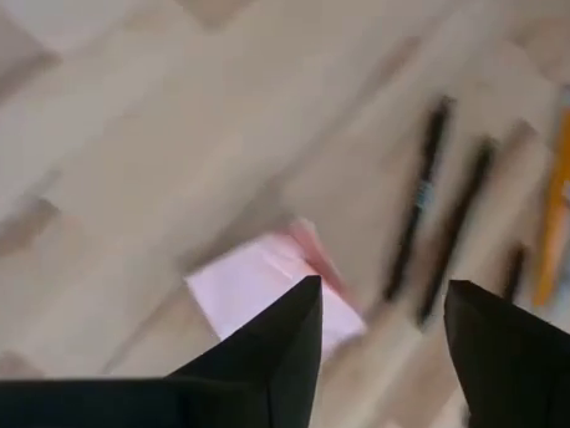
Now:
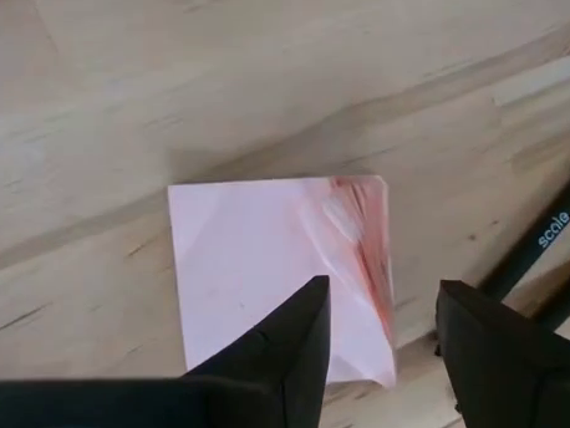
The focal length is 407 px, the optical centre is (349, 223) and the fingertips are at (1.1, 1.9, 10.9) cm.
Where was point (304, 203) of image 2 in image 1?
[265, 253]
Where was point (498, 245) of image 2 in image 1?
[396, 220]
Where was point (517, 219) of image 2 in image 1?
[400, 199]
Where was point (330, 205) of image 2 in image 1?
[280, 248]
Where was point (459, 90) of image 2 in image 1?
[328, 139]
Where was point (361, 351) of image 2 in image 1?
[337, 321]
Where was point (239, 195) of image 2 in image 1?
[227, 264]
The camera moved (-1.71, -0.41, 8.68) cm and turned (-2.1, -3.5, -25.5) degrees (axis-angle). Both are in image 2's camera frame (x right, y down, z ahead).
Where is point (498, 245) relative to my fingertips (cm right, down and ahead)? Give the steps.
Match in image 1: (396, 220)
Lens distortion: small
Without the rotation = (396, 220) rotated by (2.1, 3.5, 25.5) degrees = (421, 232)
Disparity in x = 421 - 498 = -77 px
Pixels from centre = 421 - 349 = 72 px
Depth = (focal length * move right - pixels from centre * move ahead) / disparity = (407 * (-1.71) - 72 * 8.68) / (-77) = (-695.97 - 624.96) / (-77) = -1320.93 / (-77) = 17.2 cm
Right of the camera = (x - centre x) * depth / focal length = (498 - 349) * 17.2 / 407 = 6.3 cm
Down from the camera = (y - centre y) * depth / focal length = (245 - 223) * 17.2 / 407 = 0.9 cm
Offset = (right, down, depth) - fingertips = (6.3, 0.9, 17.2) - (1.1, 1.9, 10.9) = (5.2, -1.0, 6.3) cm
Between the fingers? no
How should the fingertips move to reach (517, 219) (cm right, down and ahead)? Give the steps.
Match in image 1: (400, 199)
Lens distortion: small
Without the rotation = (400, 199) rotated by (2.1, 3.5, 25.5) degrees = (434, 214)
Disparity in x = 434 - 517 = -83 px
Pixels from centre = 434 - 349 = 85 px
Depth = (focal length * move right - pixels from centre * move ahead) / disparity = (407 * (-1.71) - 85 * 8.68) / (-83) = (-695.97 - 737.8) / (-83) = -1433.77 / (-83) = 17.3 cm
Right of the camera = (x - centre x) * depth / focal length = (517 - 349) * 17.3 / 407 = 7.1 cm
Down from the camera = (y - centre y) * depth / focal length = (219 - 223) * 17.3 / 407 = -0.2 cm
Offset = (right, down, depth) - fingertips = (7.1, -0.2, 17.3) - (1.1, 1.9, 10.9) = (6.0, -2.1, 6.4) cm
Between the fingers? no
